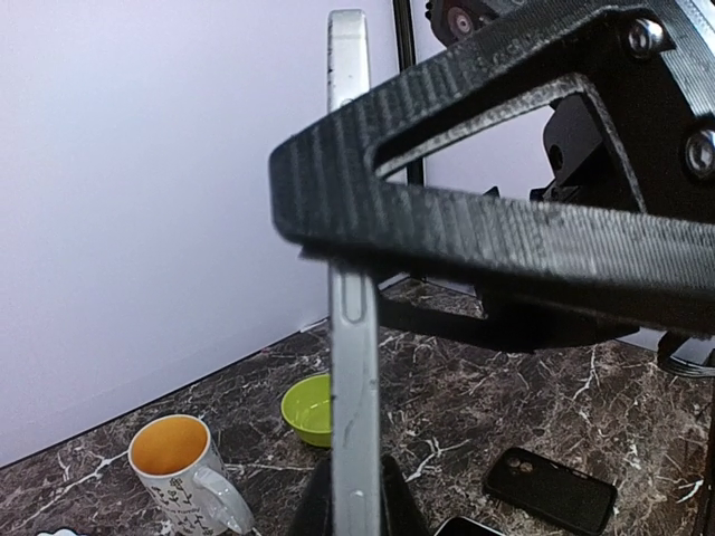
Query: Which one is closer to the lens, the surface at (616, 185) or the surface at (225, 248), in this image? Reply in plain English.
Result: In this photo, of the surface at (616, 185) and the surface at (225, 248), the one closer to the camera is the surface at (616, 185).
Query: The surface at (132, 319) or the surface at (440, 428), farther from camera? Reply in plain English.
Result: Between the surface at (132, 319) and the surface at (440, 428), the object deeper in the scene is the surface at (132, 319).
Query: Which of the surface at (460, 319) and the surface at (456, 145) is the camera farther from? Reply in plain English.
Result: When the surface at (460, 319) and the surface at (456, 145) are compared by camera distance, the farther is the surface at (456, 145).
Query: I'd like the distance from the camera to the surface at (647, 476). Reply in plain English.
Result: The distance from the camera to the surface at (647, 476) is 31.1cm.
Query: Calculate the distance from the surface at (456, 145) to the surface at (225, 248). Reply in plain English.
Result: A string stretched from the surface at (456, 145) to the surface at (225, 248) would measure 53.8cm.
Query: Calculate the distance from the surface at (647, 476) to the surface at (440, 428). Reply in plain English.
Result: Measured in 3D, the distance from the surface at (647, 476) to the surface at (440, 428) is 28.1cm.
